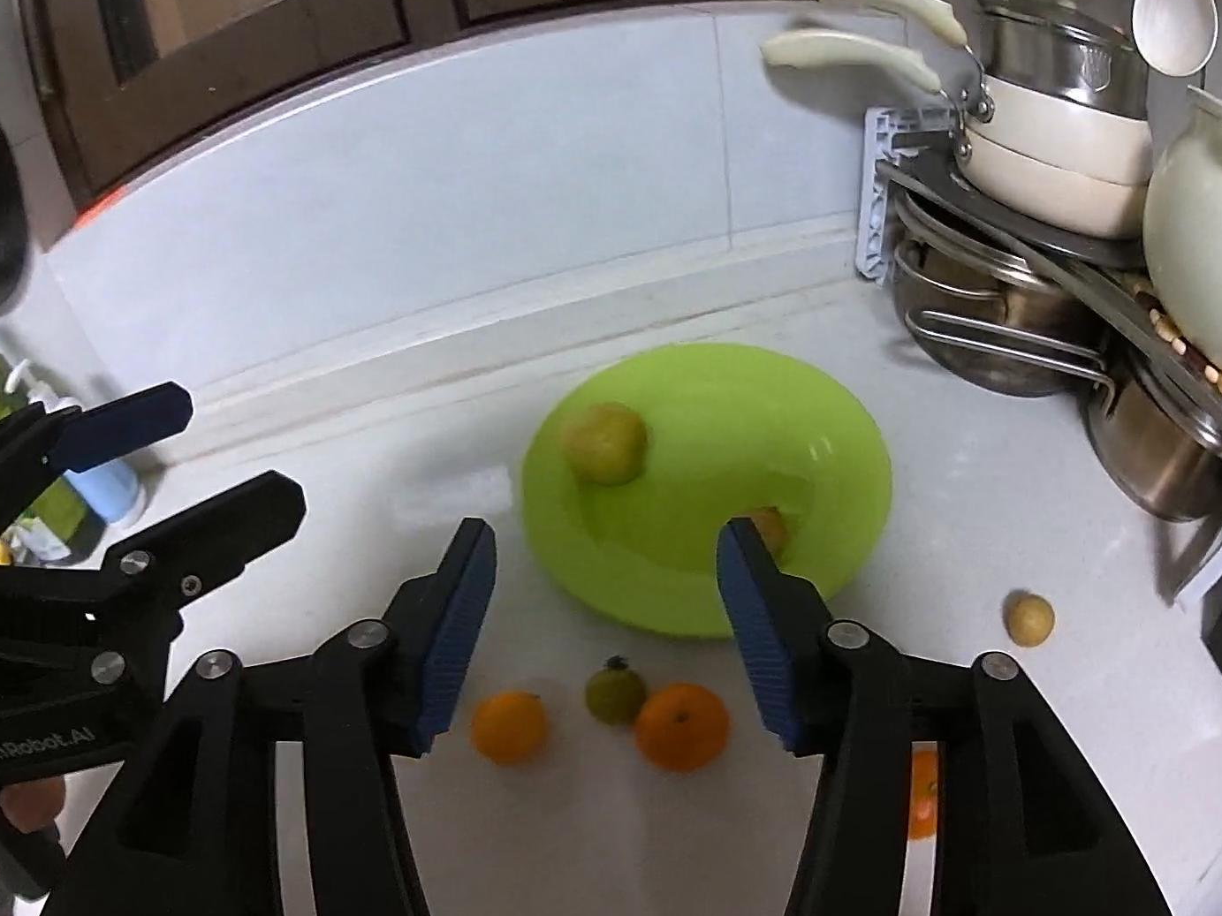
Prompt: Is the small brownish-yellow fruit @ (605, 439) too wide to fit in the gripper, which opens to 100 mm?
Response: no

Prompt: Quick one: in the image, is the orange @ (684, 722) down or up from the green plate @ (747, 427)?
Response: down

Prompt: As the frame is displayed, does the green fruit @ (615, 694) sit down or up from the green plate @ (747, 427)?
Response: down

Prompt: would the green fruit @ (615, 694) travel farther from the camera or closer to it on its way to the green plate @ (747, 427)?
Response: farther

Prompt: On the screen, to get to the small brownish-yellow fruit @ (605, 439), which vertical direction does the orange @ (684, 722) need to take?
Response: up

